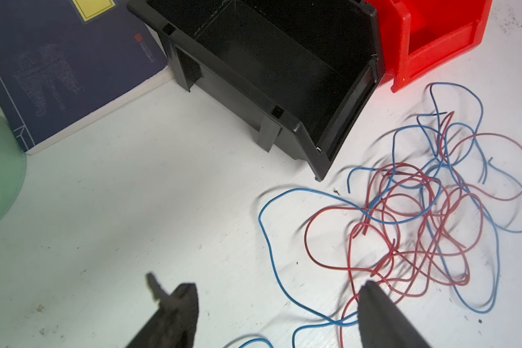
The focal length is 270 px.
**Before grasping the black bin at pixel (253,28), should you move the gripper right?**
no

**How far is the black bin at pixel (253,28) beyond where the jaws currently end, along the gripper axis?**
23.2 cm

